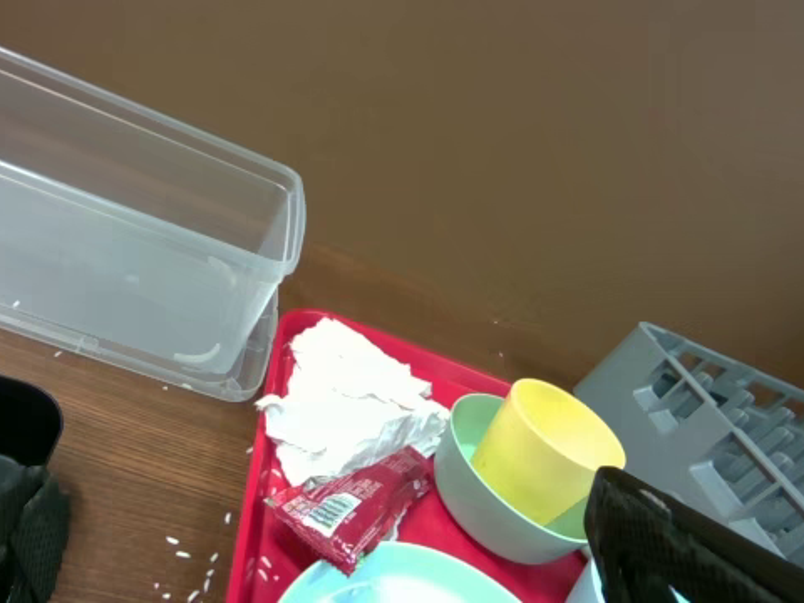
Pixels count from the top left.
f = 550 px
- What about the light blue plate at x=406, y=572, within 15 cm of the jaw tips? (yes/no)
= No
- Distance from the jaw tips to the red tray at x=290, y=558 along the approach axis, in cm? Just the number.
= 12.0
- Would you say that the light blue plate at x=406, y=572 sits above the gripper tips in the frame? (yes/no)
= No
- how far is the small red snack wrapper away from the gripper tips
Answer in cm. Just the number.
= 20.1
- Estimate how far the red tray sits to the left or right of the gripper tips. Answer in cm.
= 1.8 to the left
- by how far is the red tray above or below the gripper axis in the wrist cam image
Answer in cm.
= 16.7 down
